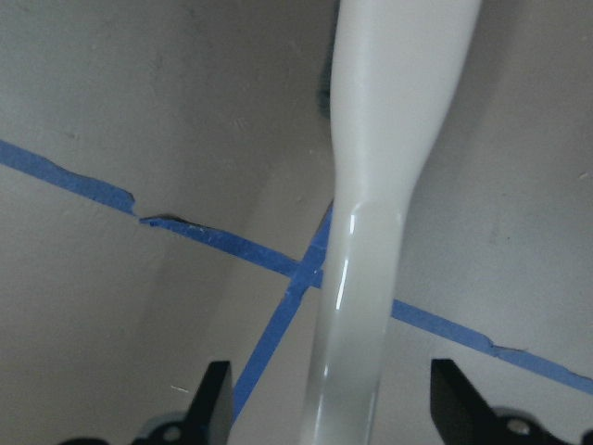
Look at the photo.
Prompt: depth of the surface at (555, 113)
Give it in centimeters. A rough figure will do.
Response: 18 cm.

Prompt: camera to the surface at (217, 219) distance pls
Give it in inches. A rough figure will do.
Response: 8 in.

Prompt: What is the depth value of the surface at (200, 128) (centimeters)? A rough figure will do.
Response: 18 cm.

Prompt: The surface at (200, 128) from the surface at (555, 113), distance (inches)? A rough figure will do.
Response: 6 in.

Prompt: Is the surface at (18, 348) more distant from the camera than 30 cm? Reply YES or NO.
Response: NO.

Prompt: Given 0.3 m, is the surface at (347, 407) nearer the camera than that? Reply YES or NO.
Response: YES.

